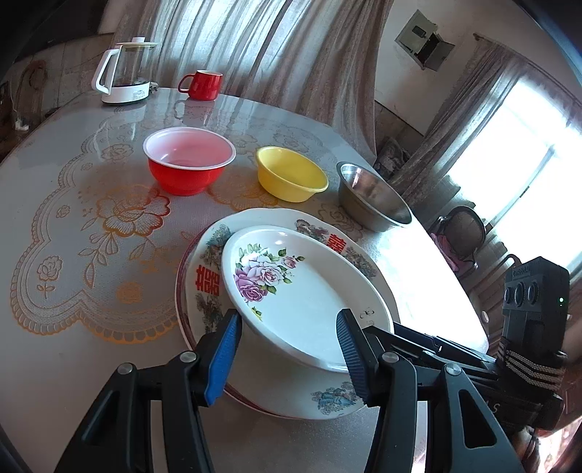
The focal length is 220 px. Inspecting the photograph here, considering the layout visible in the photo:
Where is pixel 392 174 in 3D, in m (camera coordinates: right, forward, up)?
(1.215, 2.326, 0.937)

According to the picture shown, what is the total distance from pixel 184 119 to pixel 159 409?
0.497 m

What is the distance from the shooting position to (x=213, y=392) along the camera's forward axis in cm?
6.6

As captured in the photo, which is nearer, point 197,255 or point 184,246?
point 197,255

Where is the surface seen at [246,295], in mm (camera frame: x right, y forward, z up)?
(-30, 155, -30)

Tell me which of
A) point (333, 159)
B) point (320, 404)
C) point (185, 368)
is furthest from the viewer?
point (333, 159)

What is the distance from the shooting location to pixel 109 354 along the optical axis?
0.113 metres

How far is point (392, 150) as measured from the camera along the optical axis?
7.491 ft

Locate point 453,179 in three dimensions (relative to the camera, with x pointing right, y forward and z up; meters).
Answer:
(1.742, 1.808, 0.794)

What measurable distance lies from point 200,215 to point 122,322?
0.146 metres

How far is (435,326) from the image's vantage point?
29.5 cm

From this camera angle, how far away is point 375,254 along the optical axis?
33.7 centimetres

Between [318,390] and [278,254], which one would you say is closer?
[318,390]

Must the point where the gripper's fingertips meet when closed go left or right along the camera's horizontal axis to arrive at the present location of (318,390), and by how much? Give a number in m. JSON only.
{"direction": "right", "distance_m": 0.020}

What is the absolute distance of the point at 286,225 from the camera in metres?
0.230

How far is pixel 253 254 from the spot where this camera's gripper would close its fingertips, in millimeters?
65

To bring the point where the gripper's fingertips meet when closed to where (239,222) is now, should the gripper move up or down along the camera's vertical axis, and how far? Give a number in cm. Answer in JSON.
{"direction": "up", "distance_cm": 6.4}

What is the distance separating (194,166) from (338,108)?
1.694 meters

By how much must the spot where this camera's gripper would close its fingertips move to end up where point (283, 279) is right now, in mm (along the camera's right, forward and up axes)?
(-5, 52, 13)

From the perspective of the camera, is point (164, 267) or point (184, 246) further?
point (184, 246)

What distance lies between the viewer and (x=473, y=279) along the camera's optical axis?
156.8cm

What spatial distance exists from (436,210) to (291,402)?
2.536m

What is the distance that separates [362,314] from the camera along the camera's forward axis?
0.179m

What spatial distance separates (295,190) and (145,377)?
10.70 inches

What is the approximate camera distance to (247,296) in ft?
0.510

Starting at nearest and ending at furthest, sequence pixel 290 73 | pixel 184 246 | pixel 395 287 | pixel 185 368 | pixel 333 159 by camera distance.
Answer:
pixel 185 368 → pixel 184 246 → pixel 395 287 → pixel 333 159 → pixel 290 73

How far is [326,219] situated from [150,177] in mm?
261
